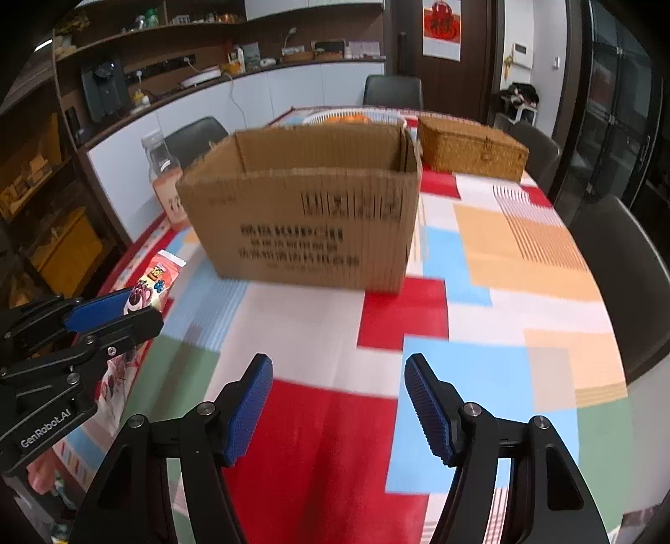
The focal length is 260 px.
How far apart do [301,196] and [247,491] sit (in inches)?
10.25

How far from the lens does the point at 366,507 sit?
154 mm

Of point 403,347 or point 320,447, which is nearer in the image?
point 320,447

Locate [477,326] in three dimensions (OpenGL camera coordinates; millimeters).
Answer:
(154, -42, -257)

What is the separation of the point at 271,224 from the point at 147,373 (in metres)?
0.233

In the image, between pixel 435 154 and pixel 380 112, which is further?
pixel 380 112

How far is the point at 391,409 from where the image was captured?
0.210 m

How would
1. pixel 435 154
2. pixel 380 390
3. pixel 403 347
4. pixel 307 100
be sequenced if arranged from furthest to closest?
pixel 307 100 > pixel 435 154 > pixel 403 347 > pixel 380 390

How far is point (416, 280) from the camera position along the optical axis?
30.2cm

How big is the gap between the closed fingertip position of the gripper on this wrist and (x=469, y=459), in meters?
0.084

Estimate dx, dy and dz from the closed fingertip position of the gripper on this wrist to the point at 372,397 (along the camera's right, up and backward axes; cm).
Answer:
(2.9, -6.2, -9.0)

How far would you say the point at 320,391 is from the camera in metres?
0.226

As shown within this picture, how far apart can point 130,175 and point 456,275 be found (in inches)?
45.31

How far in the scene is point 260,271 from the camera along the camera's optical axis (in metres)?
0.290

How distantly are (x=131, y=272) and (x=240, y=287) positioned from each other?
0.783 feet

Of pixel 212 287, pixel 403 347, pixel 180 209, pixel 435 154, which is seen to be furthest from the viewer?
pixel 435 154

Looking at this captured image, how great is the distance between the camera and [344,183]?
0.184 metres

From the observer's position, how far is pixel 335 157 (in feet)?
1.002

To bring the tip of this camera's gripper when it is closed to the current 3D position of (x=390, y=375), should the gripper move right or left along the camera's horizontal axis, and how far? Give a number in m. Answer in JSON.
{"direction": "right", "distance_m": 0.048}

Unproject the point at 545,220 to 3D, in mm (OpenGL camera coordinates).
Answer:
(412, 136, -380)

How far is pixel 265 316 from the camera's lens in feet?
0.923

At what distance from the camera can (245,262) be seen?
282mm

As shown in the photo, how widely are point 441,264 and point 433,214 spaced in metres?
0.114

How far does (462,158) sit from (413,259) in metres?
0.321

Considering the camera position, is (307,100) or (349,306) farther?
(307,100)

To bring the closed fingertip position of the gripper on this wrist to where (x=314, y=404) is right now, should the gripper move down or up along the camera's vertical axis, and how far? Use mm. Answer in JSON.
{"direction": "down", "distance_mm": 69}

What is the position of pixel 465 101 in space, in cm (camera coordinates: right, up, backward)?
(113.8, 169.2, -166.5)
